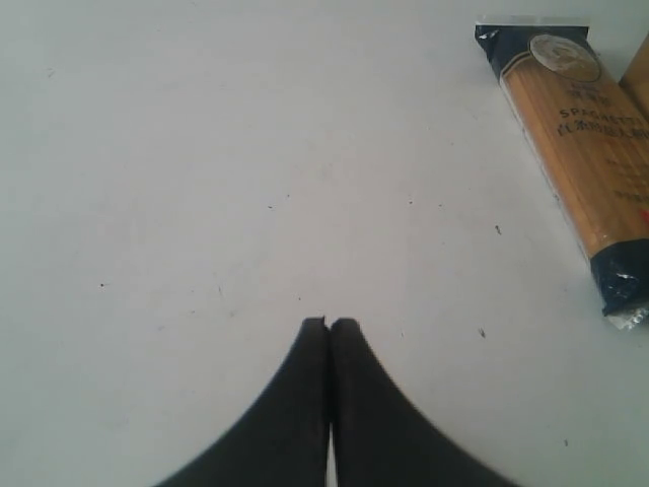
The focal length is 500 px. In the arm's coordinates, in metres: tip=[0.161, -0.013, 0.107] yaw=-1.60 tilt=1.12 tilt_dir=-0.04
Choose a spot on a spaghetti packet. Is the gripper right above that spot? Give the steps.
Spaghetti packet: pixel (583, 153)
Going straight down, the gripper lands: below the picture
Gap right in the picture ≈ 0.161 m
Gap up in the picture ≈ 0.186 m
Picture right, in the arm's axes = (cos(yaw), sin(yaw)) = (cos(-1.60), sin(-1.60)) = (-0.029, -1.000)
Picture up, in the arm's axes = (-sin(yaw), cos(yaw)) = (1.000, -0.029)
Move = gap right × picture right + gap up × picture up = 0.161 × (-0.029, -1.000) + 0.186 × (1.000, -0.029) = (0.181, -0.166) m
New position = tip + move = (0.161, -0.013) + (0.181, -0.166) = (0.342, -0.179) m
Length of the move = √(0.181² + (-0.166)²) = 0.246 m
Lined up (within 0.02 m)? 0.246 ≥ 0.02, so no
